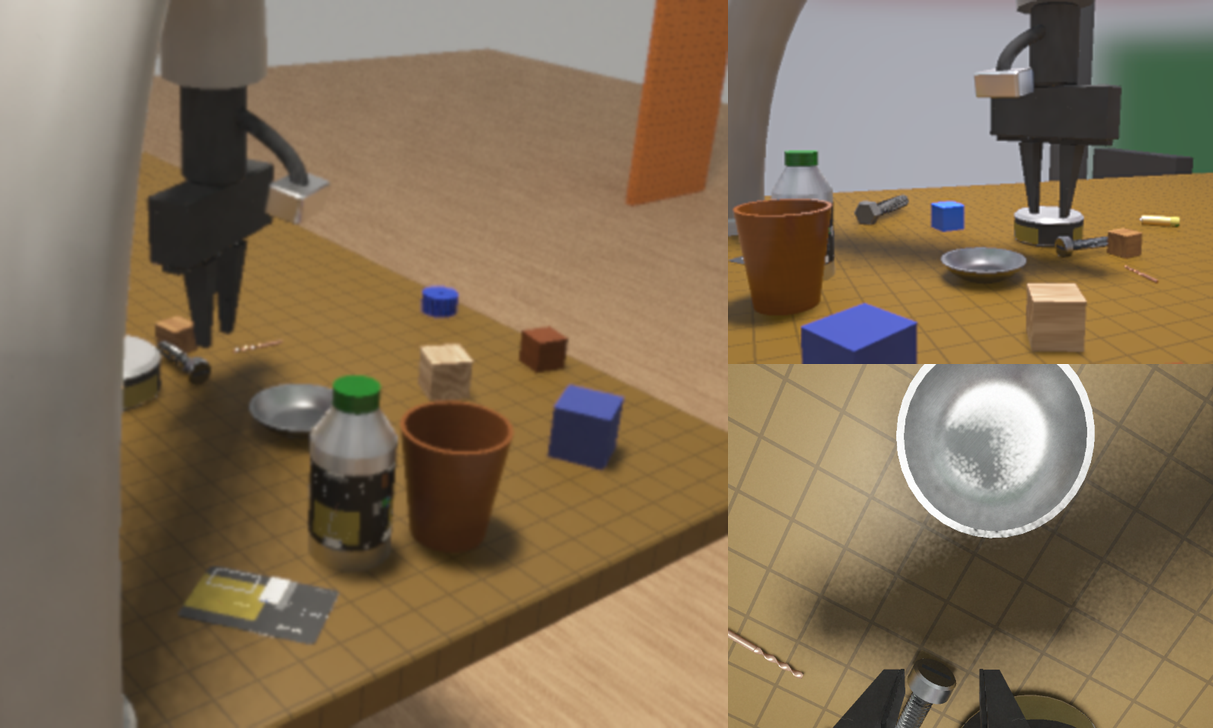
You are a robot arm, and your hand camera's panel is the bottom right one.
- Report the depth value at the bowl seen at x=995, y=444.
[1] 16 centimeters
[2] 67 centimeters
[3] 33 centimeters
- [1] 16 centimeters
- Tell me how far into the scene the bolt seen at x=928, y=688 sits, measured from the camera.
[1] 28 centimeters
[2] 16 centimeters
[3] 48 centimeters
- [2] 16 centimeters
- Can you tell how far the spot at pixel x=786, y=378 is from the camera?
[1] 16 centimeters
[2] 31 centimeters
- [1] 16 centimeters
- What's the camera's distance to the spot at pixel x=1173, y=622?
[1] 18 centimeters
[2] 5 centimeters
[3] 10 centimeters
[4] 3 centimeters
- [1] 18 centimeters
